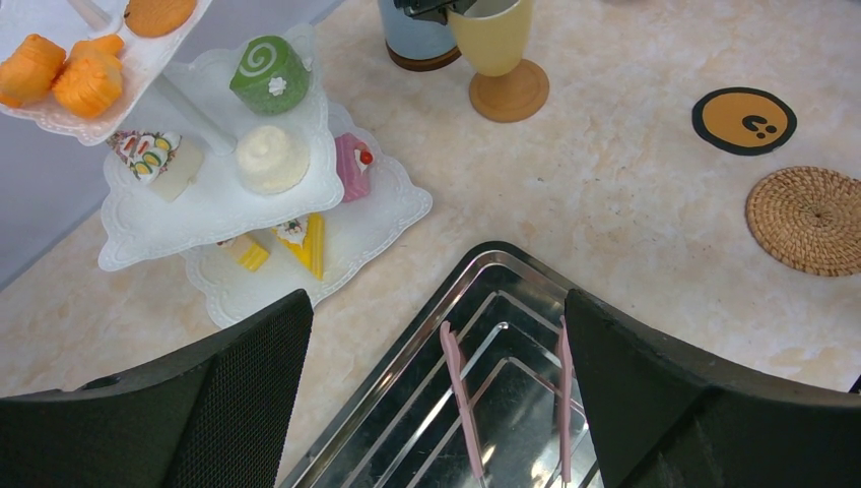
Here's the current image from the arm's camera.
Prompt: For the wooden coaster seen at column 805, row 198, what's the left/right correction for the gripper?
Response: Looks like 0.334 m to the right.

Prompt: How far forward is the wooden coaster seen at column 805, row 198, measured from the fingertips along where the gripper points?
Response: It's 0.205 m.

